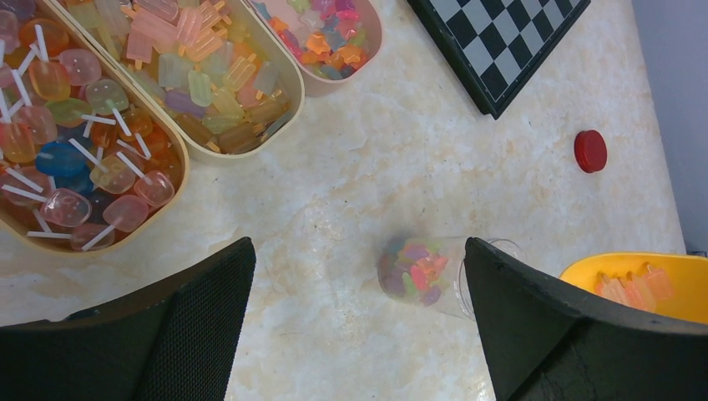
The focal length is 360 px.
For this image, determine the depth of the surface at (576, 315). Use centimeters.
About 7.3 centimeters from the camera.

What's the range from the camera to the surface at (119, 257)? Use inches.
Close to 9.8 inches.

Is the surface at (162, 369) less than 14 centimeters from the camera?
Yes.

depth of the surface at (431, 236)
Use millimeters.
It's 381 millimeters away.

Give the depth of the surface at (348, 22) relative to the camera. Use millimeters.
Estimated at 329 millimeters.

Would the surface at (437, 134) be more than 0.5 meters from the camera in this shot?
No.

